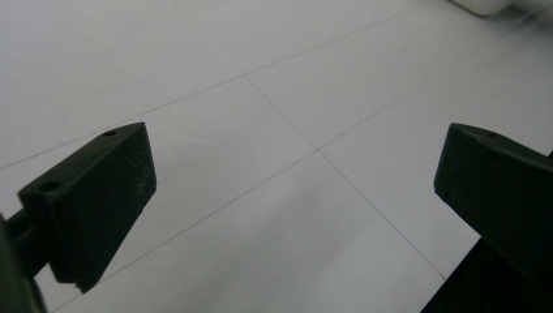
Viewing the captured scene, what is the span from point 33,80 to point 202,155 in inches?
5.46

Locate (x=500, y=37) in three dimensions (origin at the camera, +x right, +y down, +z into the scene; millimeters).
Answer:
(261, -138, 325)

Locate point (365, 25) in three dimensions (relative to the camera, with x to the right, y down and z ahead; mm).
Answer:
(99, -143, 308)

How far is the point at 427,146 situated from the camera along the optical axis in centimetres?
21.5

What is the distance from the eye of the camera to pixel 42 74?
8.09 inches

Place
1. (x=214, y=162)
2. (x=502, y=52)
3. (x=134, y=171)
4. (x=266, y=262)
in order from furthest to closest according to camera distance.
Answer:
(x=502, y=52), (x=214, y=162), (x=266, y=262), (x=134, y=171)

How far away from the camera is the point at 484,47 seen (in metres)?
0.307

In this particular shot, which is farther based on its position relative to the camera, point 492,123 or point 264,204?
point 492,123

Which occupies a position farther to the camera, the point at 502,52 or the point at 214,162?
the point at 502,52

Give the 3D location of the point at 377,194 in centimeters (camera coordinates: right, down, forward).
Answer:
(6.7, 2.6, 18.4)

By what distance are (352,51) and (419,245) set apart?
0.190 m

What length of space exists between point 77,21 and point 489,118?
0.370 meters

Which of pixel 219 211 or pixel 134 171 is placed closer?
pixel 134 171

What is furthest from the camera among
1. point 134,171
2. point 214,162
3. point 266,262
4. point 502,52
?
point 502,52

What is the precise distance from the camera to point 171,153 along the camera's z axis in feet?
0.596

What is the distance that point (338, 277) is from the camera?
0.493 feet

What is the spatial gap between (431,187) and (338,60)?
139 mm

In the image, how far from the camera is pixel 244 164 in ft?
0.604

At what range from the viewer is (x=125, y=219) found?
7.4 centimetres

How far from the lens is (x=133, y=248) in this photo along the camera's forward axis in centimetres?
14.5

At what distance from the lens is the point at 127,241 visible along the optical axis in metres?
0.146

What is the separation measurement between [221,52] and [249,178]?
0.130 m

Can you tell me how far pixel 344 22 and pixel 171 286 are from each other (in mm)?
297
